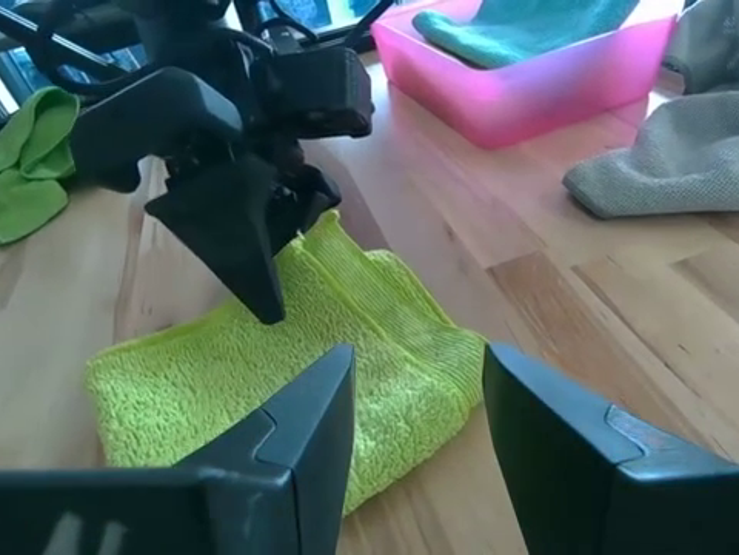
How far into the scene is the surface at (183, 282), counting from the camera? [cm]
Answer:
34.6 cm
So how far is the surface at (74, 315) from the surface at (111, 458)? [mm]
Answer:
147 mm
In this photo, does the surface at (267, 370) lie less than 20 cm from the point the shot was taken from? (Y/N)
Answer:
N
